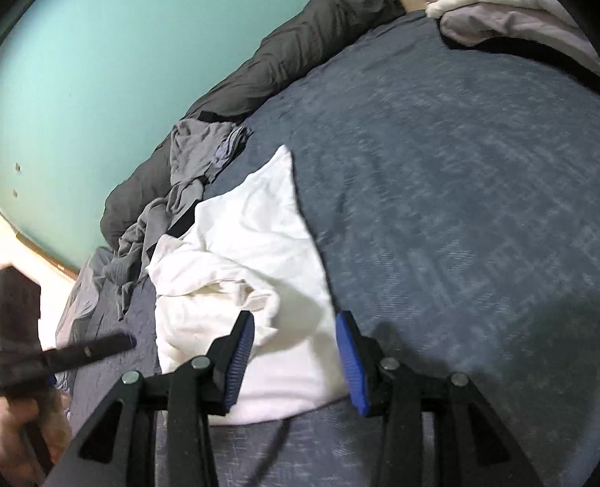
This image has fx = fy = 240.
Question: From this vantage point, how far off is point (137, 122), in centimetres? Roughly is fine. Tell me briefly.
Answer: Maybe 95 centimeters.

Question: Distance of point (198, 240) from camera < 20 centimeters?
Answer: no

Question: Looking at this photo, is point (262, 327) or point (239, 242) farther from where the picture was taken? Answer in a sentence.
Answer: I'd go with point (239, 242).

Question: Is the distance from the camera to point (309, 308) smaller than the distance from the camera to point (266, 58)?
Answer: yes

